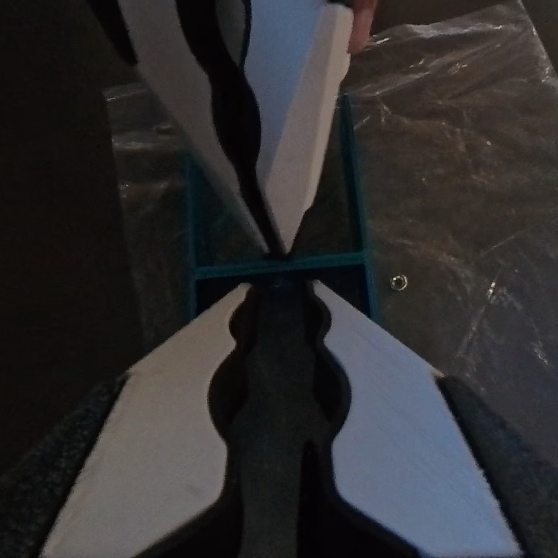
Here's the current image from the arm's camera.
<question>Depth to the spot at pixel (339, 268), please.</question>
<answer>Around 5.9 in.</answer>
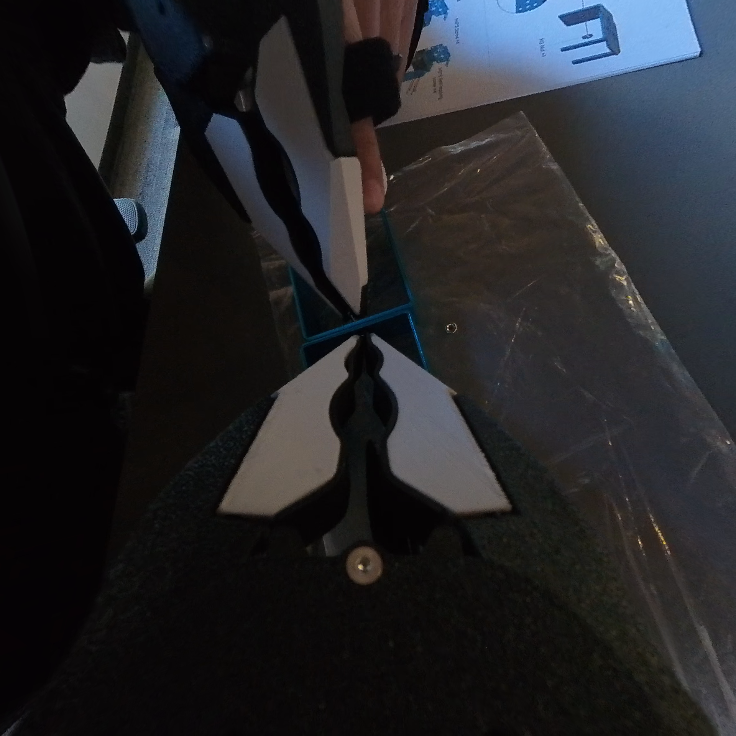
<question>Depth to the small screw @ (451, 327), please.</question>
<answer>Around 6.3 in.</answer>
